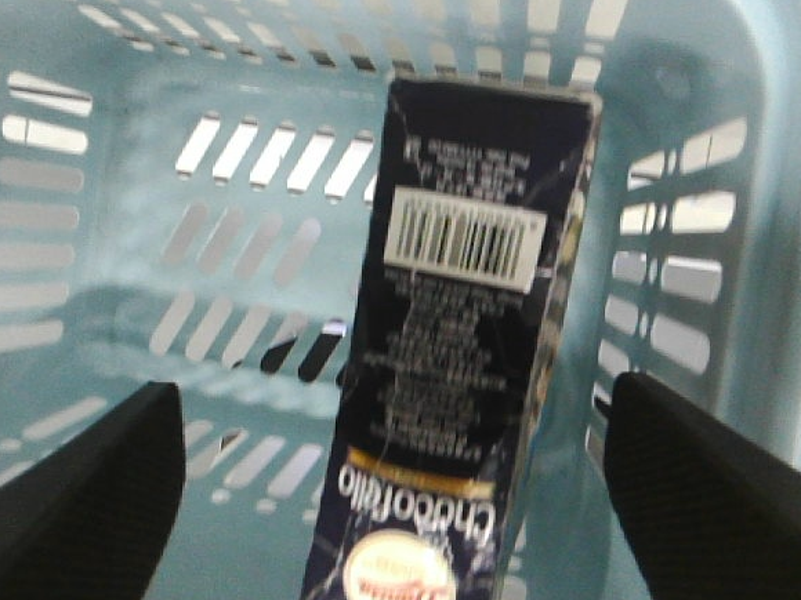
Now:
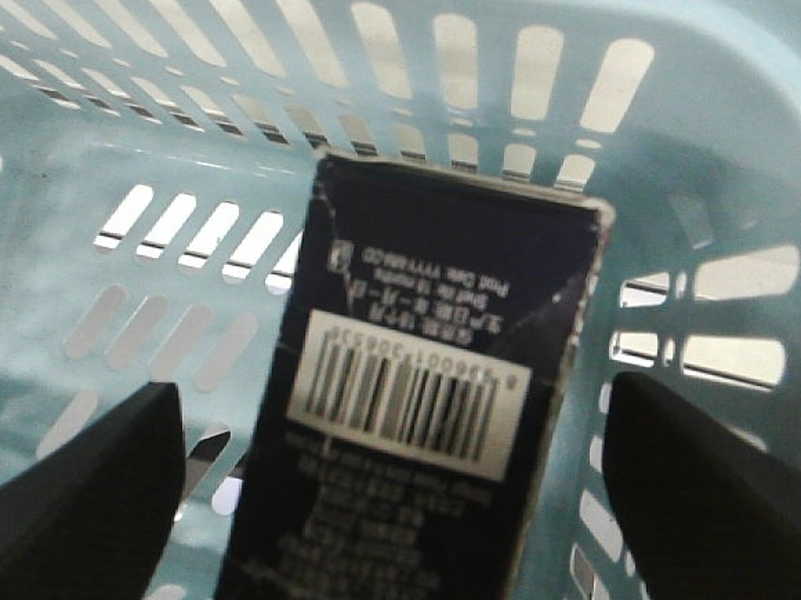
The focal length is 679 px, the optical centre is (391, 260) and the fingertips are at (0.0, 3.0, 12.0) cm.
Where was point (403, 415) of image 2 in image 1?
[462, 252]
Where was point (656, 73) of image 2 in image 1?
out of view
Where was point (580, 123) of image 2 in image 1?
[586, 31]
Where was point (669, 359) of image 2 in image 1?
[662, 225]
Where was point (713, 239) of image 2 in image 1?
[693, 119]
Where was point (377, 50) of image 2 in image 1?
out of view
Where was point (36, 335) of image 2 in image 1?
[137, 249]
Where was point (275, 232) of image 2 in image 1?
[328, 147]
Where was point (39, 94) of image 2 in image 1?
[119, 40]
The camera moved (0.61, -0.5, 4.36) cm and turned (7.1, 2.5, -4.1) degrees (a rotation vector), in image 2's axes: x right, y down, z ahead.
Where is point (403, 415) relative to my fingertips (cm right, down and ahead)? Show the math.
Same point in image 1: (462, 252)
Lens distortion: small
Without the rotation = (462, 252) rotated by (-7.1, -2.5, 4.1) degrees = (430, 340)
Shift in y = 340 − 415 = -75 px
Pixels from centre = 340 − 260 = 80 px
Depth = (focal length × move down − pixels from centre × move ahead) ÷ shift = (679 × (-0.5) − 80 × 4.36) ÷ (-75) = (-339.5 − 348.8) ÷ (-75) = -688.3 ÷ (-75) = 9.2 cm
Right of the camera = (x − centre x) × depth ÷ focal length = (403 − 391) × 9.2 ÷ 679 = 0.2 cm
Down from the camera = (y − centre y) × depth ÷ focal length = (415 − 260) × 9.2 ÷ 679 = 2.1 cm
From the fingertips = (right, down, depth) − fingertips = (0.2, 2.1, 9.2) − (0.0, 3.0, 12.0) = (0.2, -0.9, -2.8) cm
Between the fingers? no
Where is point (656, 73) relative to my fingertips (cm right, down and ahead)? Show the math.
Same point in image 1: out of view, so can't triangulate
Estimated depth ≈ 12.8 cm
Right of the camera = (x − centre x) × depth ÷ focal length = (656 − 391) × 12.8 ÷ 679 = 5.0 cm
Down from the camera = (y − centre y) × depth ÷ focal length = (73 − 260) × 12.8 ÷ 679 = -3.5 cm
From the fingertips = (right, down, depth) − fingertips = (5.0, -3.5, 12.8) − (0.0, 3.0, 12.0) = (5.0, -6.5, 0.8) cm
Between the fingers? no
